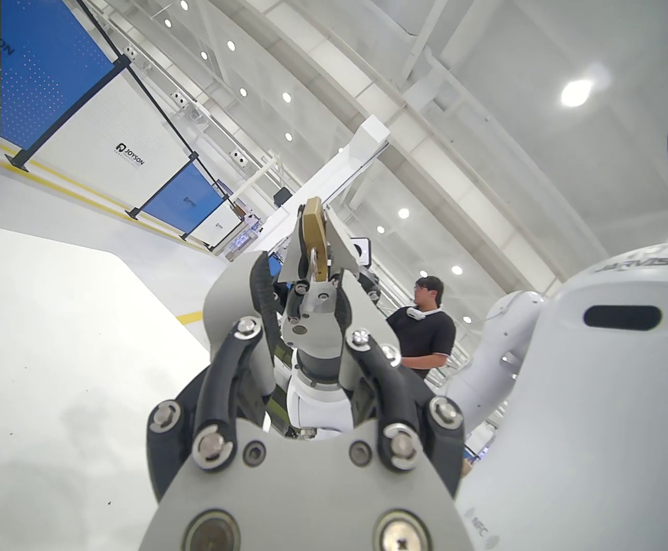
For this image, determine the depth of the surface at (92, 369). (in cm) 31.9 cm.
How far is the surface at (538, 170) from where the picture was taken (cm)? 469.3 cm.
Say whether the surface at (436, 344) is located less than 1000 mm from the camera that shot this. No.
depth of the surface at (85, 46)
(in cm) 147.6 cm.
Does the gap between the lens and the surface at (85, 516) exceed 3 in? Yes.
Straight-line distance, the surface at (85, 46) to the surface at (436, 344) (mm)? 3065 mm.
